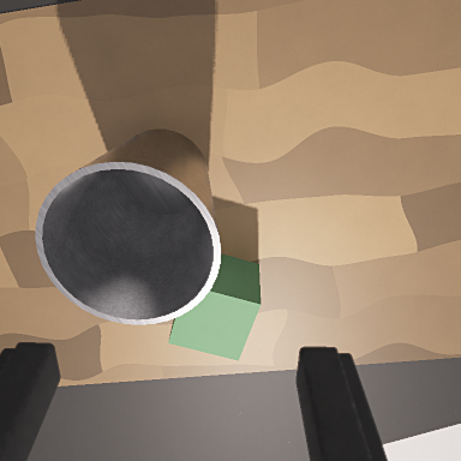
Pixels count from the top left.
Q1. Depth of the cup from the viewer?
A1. 0.273 m.

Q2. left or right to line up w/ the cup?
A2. Left.

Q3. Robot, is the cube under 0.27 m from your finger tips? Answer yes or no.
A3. Yes.

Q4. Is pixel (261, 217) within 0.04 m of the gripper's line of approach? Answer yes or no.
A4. No.

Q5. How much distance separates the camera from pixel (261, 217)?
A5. 0.296 m.

